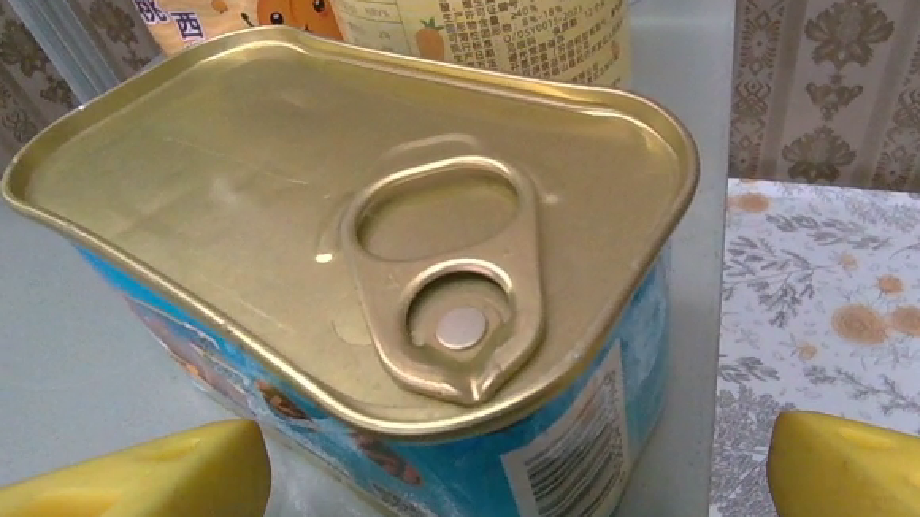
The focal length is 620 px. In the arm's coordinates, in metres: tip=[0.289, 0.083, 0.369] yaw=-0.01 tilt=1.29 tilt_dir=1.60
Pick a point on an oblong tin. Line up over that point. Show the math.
Oblong tin: at (365, 259)
Where the gripper would land: (520, 446)
Error right in the picture: about -0.011 m
Error up in the picture: about 0.000 m
Picture right, in the arm's axes = (cos(yaw), sin(yaw)) = (cos(-0.01), sin(-0.01)) = (1.000, -0.010)
Picture up, in the arm's axes = (-sin(yaw), cos(yaw)) = (0.010, 1.000)
Move = error right * picture right + error up * picture up = -0.011 * (1.000, -0.010) + 0.000 * (0.010, 1.000) = (-0.011, 0.000) m
Goal = tip + move = (0.289, 0.083) + (-0.011, 0.000) = (0.278, 0.083) m
Length of the move = sqrt((-0.011)^2 + 0.000^2) = 0.011 m
Lined up before moving (within 0.02 m)? 0.011 < 0.02, so yes
